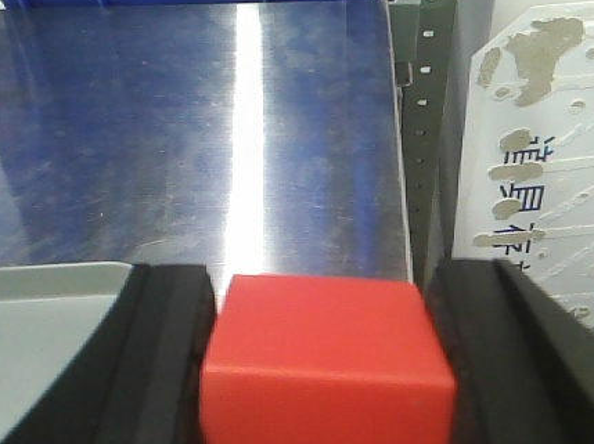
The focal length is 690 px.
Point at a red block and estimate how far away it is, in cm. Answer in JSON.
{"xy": [330, 382], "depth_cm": 8.6}
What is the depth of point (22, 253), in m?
0.387
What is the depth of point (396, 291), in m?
0.108
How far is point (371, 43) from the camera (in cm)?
51.6
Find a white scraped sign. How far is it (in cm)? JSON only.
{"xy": [589, 91], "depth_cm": 87.8}
